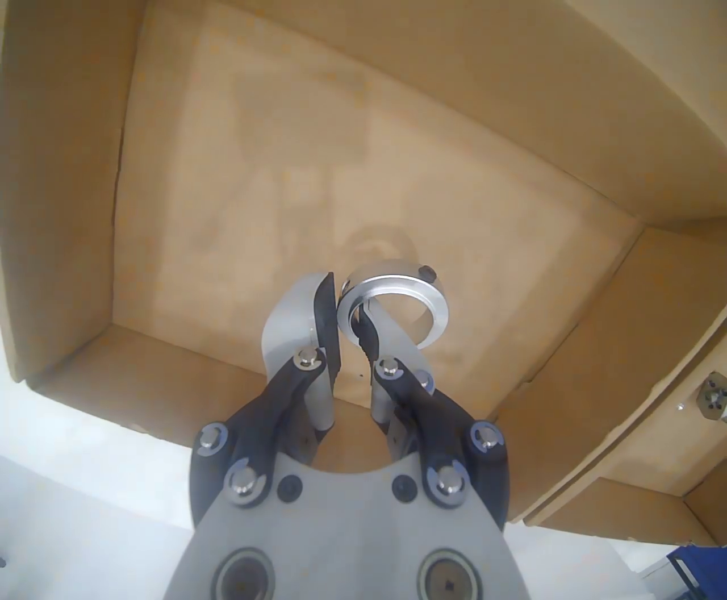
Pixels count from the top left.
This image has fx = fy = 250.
<question>Which sits in front relative to the camera, point (x=53, y=48) or point (x=605, y=369)?</question>
<answer>Closer: point (x=53, y=48)</answer>
<question>How much distance separates the camera from point (x=57, y=188)? [inches] A rough figure will do.</question>
<answer>5 inches, roughly.</answer>
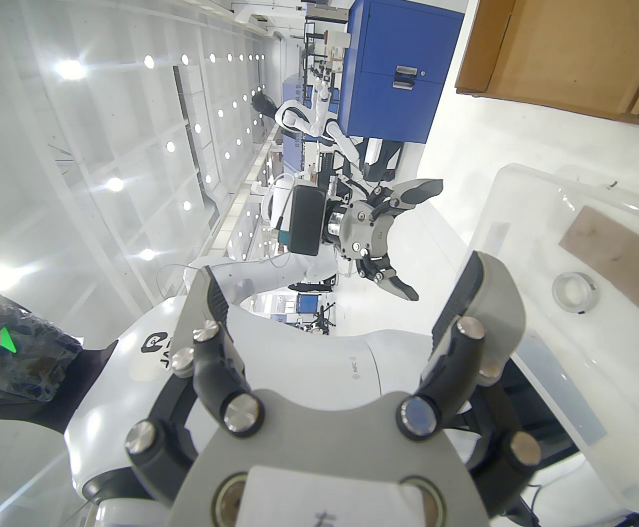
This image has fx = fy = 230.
<question>Which sits in front relative to the camera, point (x=569, y=395) or point (x=89, y=76)?</question>
<answer>Closer: point (x=569, y=395)</answer>
<question>How much distance separates the camera from point (x=555, y=162)? [inches] A rough figure will do.</question>
<answer>12 inches, roughly.</answer>
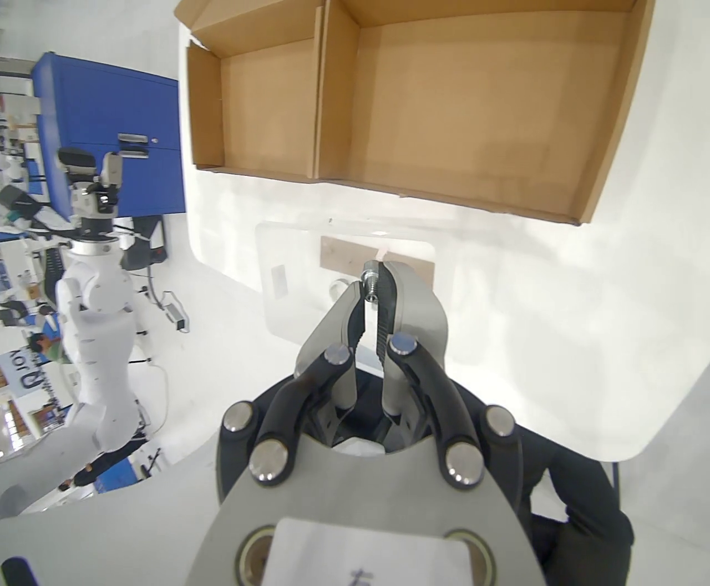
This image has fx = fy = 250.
<question>Which sits in front relative to the camera, point (x=283, y=184) or point (x=492, y=62)?</question>
<answer>Closer: point (x=492, y=62)</answer>
<question>How much distance separates the camera from point (x=415, y=21)? [inches] A rough figure will do.</question>
<answer>12 inches, roughly.</answer>
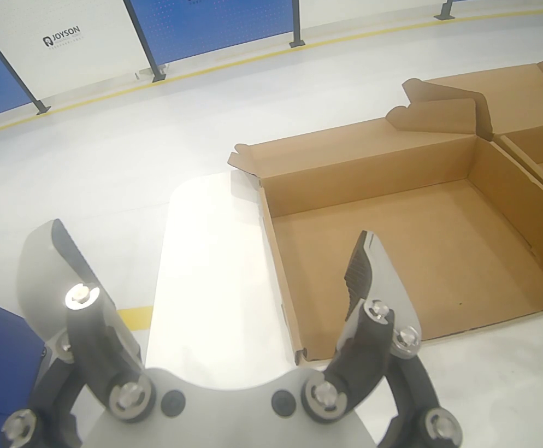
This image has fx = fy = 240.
<question>Which sits in front relative to the camera, point (x=285, y=59) or point (x=138, y=289)?</question>
<answer>Closer: point (x=138, y=289)</answer>
<question>How much distance separates the camera from point (x=301, y=81)? [inches] A rough figure will do.</question>
<answer>79 inches, roughly.</answer>
